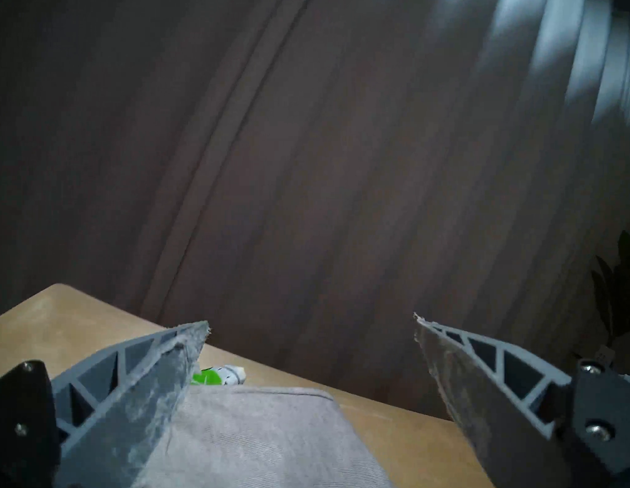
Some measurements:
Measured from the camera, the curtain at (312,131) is 95 centimetres away.
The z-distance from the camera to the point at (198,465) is 19 centimetres.
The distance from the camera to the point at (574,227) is 116 centimetres.
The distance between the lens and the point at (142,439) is 7 centimetres.
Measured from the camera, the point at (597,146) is 112 centimetres away.
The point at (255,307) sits 102 centimetres from the camera.
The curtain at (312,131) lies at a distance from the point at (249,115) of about 20 centimetres.
